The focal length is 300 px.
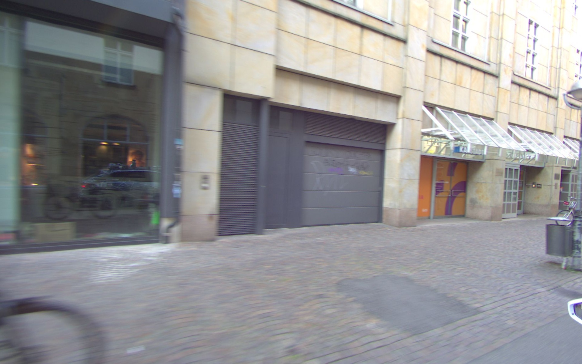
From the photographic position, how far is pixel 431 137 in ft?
35.4

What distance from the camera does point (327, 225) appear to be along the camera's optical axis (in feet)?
27.8

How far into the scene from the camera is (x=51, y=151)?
28.7ft

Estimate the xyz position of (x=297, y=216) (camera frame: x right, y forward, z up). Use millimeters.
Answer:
(127, 8159, -843)

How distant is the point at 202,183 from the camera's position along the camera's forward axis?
244 inches

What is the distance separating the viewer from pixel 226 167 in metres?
6.77

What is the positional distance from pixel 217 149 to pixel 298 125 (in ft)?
7.91

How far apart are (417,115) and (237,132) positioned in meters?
5.85

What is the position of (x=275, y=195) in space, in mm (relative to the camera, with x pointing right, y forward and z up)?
(-449, 7812, -295)

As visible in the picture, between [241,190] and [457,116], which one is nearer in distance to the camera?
[241,190]

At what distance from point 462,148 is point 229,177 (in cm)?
896

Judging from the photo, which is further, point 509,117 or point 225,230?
point 509,117

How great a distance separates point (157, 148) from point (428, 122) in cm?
847

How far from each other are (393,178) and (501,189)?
7.24 m

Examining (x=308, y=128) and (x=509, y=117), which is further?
(x=509, y=117)

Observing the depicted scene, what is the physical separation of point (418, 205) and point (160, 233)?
9.14 meters

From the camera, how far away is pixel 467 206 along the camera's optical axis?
1251 cm

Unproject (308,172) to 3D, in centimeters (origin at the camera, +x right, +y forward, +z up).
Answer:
(42, 842, 31)

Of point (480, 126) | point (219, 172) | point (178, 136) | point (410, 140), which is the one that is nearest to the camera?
point (178, 136)

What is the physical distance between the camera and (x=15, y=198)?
15.6 ft

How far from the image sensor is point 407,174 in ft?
30.5

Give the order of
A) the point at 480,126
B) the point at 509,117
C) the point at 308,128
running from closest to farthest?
the point at 308,128 < the point at 480,126 < the point at 509,117

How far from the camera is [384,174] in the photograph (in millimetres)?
9588
